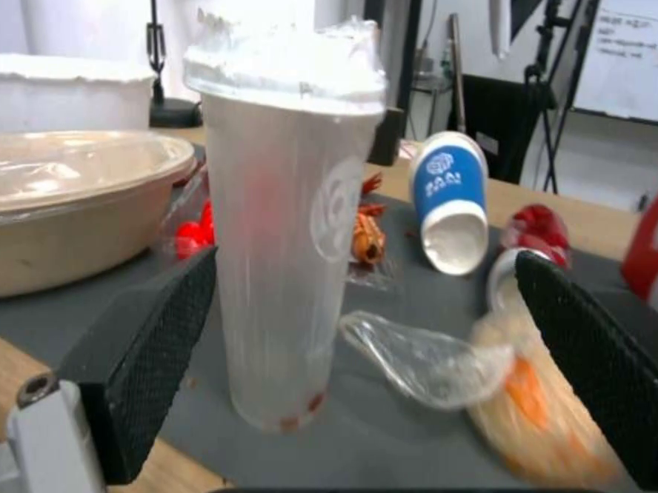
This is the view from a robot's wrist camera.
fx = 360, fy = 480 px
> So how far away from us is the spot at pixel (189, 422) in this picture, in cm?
19.0
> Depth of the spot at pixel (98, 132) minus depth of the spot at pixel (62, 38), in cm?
-66.2
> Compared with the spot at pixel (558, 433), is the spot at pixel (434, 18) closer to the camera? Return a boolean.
false
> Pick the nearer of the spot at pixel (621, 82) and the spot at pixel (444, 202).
spot at pixel (444, 202)
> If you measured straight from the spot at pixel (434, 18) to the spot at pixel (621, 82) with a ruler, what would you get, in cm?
111.1
